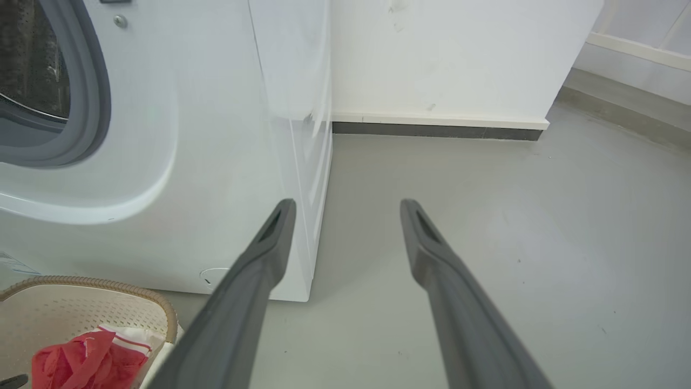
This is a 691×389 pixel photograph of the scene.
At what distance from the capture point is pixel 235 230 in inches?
12.86

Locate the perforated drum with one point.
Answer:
(33, 53)

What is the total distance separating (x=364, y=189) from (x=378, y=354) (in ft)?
1.299

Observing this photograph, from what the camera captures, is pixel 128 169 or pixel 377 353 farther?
pixel 377 353

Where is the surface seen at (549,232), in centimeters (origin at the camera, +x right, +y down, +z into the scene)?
(48.1, 9.6, 60.7)

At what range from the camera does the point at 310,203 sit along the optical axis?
1.424 feet

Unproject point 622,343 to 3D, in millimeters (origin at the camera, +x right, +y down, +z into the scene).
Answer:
(492, 268, 435)

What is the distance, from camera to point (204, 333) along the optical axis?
0.060 metres

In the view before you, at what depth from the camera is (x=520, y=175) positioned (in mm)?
749

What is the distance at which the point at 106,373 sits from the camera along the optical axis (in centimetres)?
34.3

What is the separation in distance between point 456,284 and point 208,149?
0.234m

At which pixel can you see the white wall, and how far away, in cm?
(459, 53), 70.9 cm

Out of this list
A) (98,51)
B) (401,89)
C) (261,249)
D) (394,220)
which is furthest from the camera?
(401,89)

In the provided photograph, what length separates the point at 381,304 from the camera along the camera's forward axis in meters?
0.498

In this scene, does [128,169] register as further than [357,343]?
No

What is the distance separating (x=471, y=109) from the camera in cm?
81.2

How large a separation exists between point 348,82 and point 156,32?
26.53 inches

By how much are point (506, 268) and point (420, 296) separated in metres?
0.199

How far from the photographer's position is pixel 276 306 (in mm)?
497
